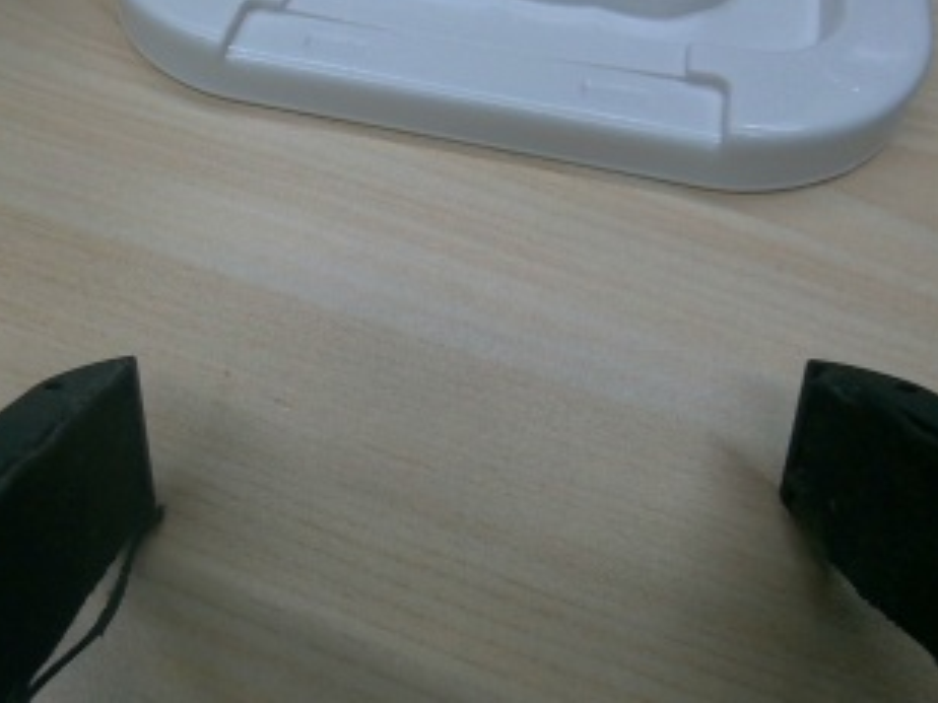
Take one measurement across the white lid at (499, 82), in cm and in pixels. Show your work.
True span ≈ 13.8 cm
Edges: (187, 82), (918, 82)
Apparent span = 918 - 187 = 731 px
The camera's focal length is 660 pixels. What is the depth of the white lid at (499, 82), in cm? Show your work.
Distance = focal length * true span / apparent span = 660 * 13.8 / 731 = 12.5 cm
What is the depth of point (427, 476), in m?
0.099
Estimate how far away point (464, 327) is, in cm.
11.0
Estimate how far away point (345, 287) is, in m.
0.114
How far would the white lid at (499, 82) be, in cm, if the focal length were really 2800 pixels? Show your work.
Distance = focal length * true span / apparent span = 2800 * 13.8 / 731 = 52.9 cm
